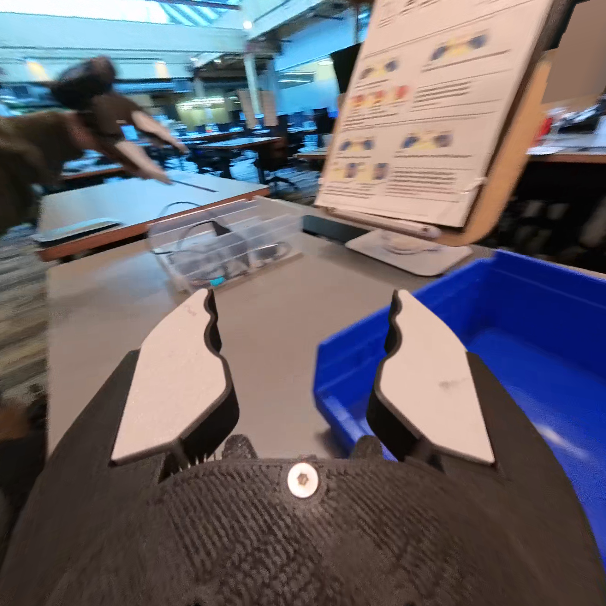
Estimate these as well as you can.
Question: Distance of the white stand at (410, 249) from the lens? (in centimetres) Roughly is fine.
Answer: 55

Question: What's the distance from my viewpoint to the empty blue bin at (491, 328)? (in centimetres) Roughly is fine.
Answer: 35

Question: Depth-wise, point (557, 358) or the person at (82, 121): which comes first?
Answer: point (557, 358)

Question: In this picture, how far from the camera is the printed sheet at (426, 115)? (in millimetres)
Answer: 399

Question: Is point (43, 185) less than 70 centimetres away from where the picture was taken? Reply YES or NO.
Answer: YES

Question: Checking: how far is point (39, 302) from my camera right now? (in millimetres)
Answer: 2033

